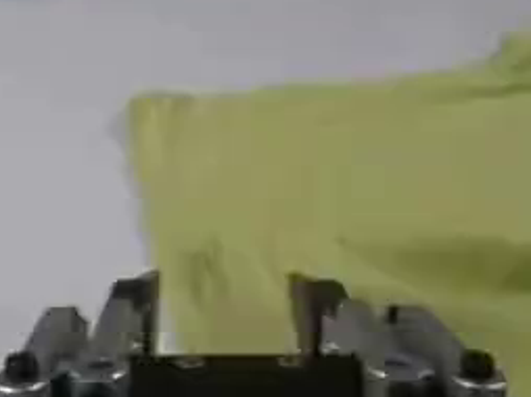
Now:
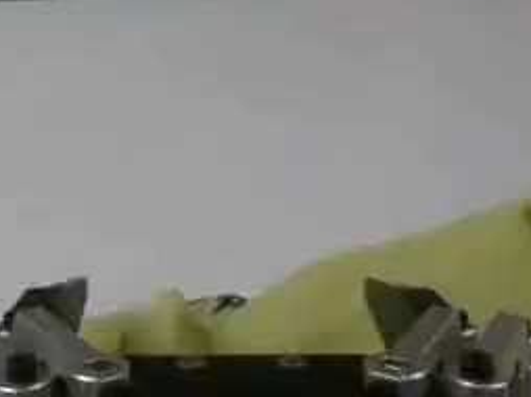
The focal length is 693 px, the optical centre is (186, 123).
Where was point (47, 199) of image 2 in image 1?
[85, 169]
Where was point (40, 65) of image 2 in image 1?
[71, 51]
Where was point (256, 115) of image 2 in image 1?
[270, 88]
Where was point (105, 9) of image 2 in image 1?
out of view
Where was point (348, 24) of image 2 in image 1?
out of view
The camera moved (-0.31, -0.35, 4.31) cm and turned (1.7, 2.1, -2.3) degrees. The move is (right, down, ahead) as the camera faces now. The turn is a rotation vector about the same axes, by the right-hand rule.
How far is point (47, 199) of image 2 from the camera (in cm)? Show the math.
Match in image 1: (85, 169)
Lens distortion: small
With the camera's turn undone = (85, 169) rotated by (-1.7, -2.1, 2.3) degrees = (56, 185)
Disparity in y = 185 - 199 = -14 px
Pixels from centre = 185 - 123 = 62 px
Depth = (focal length * move down - pixels from centre * move ahead) / disparity = (693 * (-0.35) - 62 * 4.31) / (-14) = (-242.55 - 267.22) / (-14) = -509.77 / (-14) = 36.4 cm
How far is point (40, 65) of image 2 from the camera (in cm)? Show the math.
Match in image 1: (71, 51)
Lens distortion: small
With the camera's turn undone = (71, 51) rotated by (-1.7, -2.1, 2.3) degrees = (48, 66)
Disparity in x = 48 - 40 = 8 px, too small to triangulate
Depth by eye ≈ 50.1 cm
